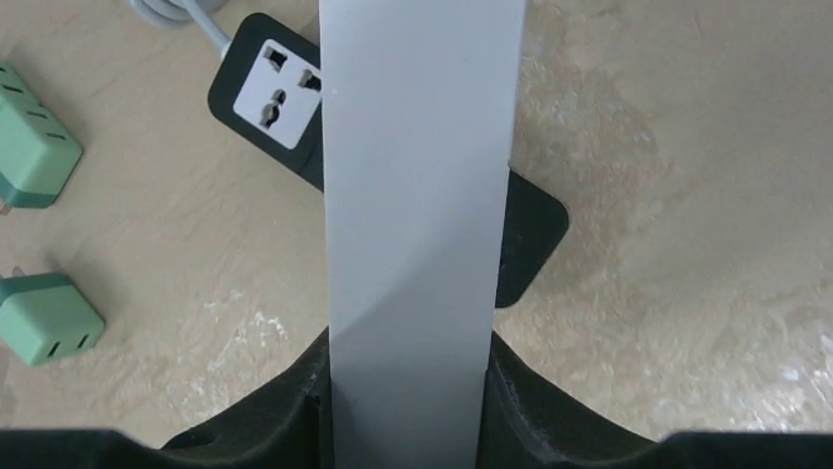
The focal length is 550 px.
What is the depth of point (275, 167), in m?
0.27
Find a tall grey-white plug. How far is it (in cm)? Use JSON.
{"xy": [420, 193], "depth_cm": 9.0}
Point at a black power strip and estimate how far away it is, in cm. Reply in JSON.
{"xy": [271, 81], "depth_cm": 22.8}
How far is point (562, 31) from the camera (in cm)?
22.6
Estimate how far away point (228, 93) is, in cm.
23.4
